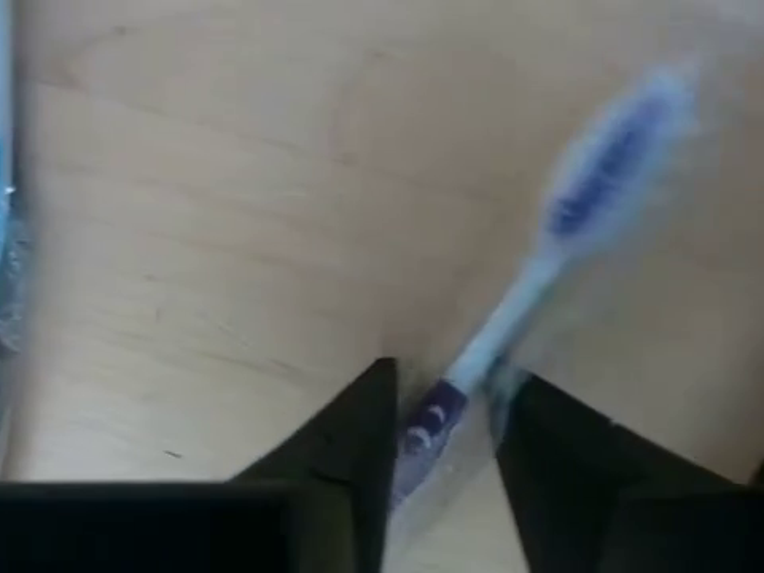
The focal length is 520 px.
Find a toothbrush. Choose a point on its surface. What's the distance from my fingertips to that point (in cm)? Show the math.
Where the fingertips would meet: pixel (440, 377), depth ≈ 10.9 cm
Toothbrush: pixel (608, 161), depth ≈ 7.4 cm
Ahead = object depth − fingertip depth = 7.4 − 10.9 = -3.5 cm
Right of the fingertips ≈ 2.1 cm
Down from the fingertips ≈ -3.7 cm
Straight-line distance = √(ahead² + right² + down²) = √((-3.5)² + 2.1² + (-3.7)²) = 5.5 cm
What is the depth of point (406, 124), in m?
0.07
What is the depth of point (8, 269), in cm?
7.9
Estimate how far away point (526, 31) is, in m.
0.07
